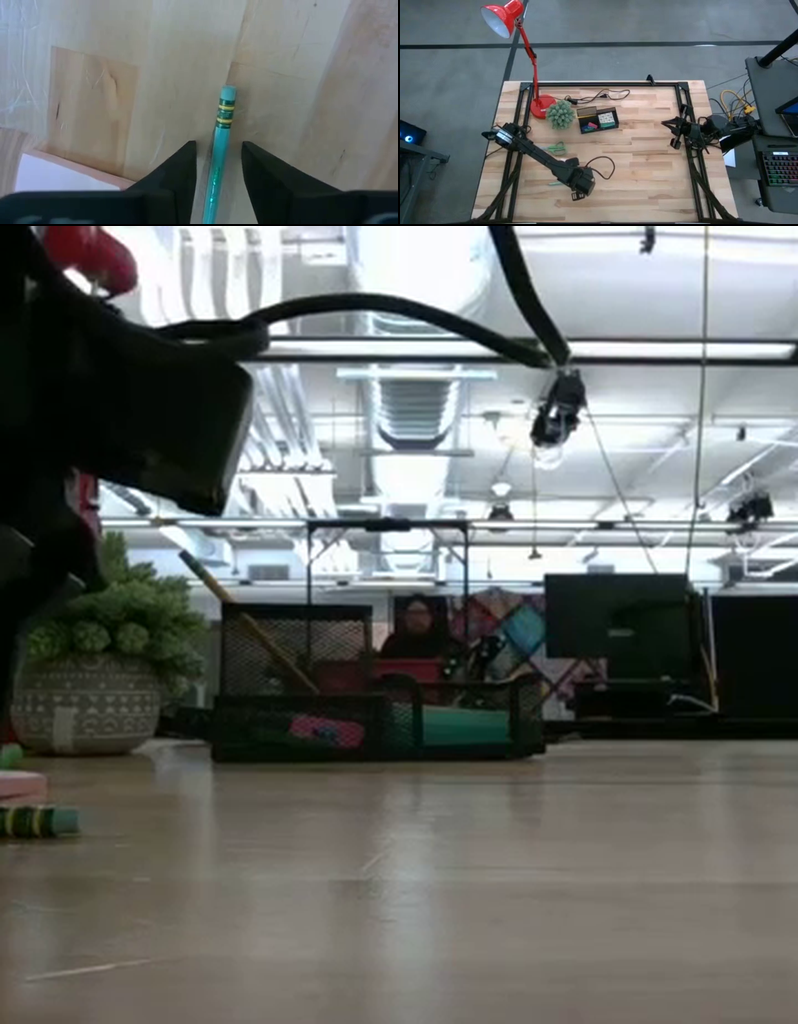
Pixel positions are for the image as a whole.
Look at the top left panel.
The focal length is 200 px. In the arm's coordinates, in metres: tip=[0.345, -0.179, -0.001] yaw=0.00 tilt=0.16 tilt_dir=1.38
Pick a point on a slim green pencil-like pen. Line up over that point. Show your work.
Slim green pencil-like pen: pixel (218, 162)
Where the gripper would land: (219, 149)
Offset right in the image ≈ 0.000 m
Offset up in the image ≈ -0.007 m
Image right, in the arm's axes = (cos(yaw), sin(yaw)) = (cos(0.00), sin(0.00)) = (1.000, 0.000)
Image up, in the arm's axes = (-sin(yaw), cos(yaw)) = (0.000, 1.000)
Move = offset right × image right + offset up × image up = 0.000 × (1.000, 0.000) + (-0.007) × (0.000, 1.000) = (0.000, -0.007) m
Goal = tip + move = (0.345, -0.179) + (0.000, -0.007) = (0.345, -0.186) m
Distance to move = √(0.000² + (-0.007)²) = 0.007 m
Lined up before moving (within 0.02 m)? 0.007 < 0.02, so yes
